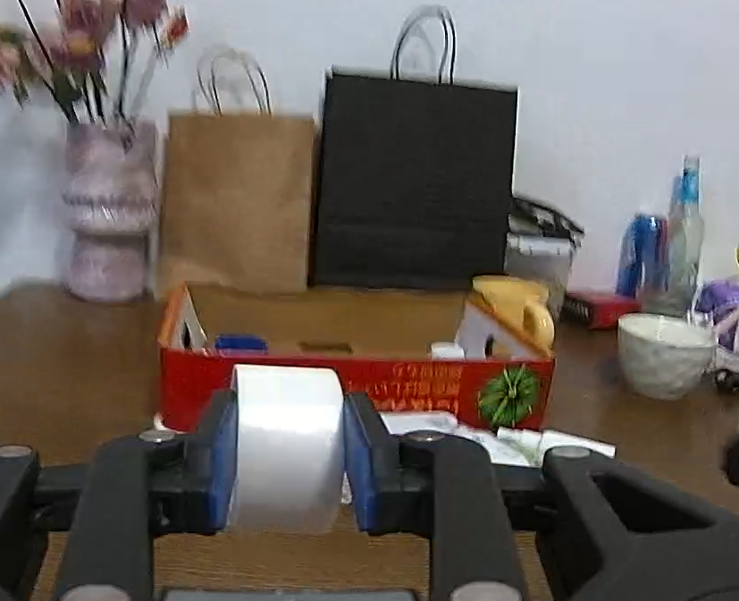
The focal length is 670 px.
### What's the camera depth reading for the spot at pixel column 638, row 14?
I'd say 94.0 centimeters.

### What's the camera depth reading for the spot at pixel column 285, row 10?
I'd say 88.3 centimeters.

### What's the camera depth reading for the spot at pixel column 533, row 331?
I'd say 74.3 centimeters.

### What's the camera depth reading for the spot at pixel column 498, row 46?
I'd say 93.0 centimeters.

### What's the camera depth reading for the spot at pixel column 373, row 44?
I'd say 91.0 centimeters.

### What's the camera depth reading for the spot at pixel column 736, row 156?
I'd say 101.8 centimeters.

### If I'm looking through this camera, how far away is the spot at pixel column 274, row 411?
The spot at pixel column 274, row 411 sits about 13.3 centimeters away.

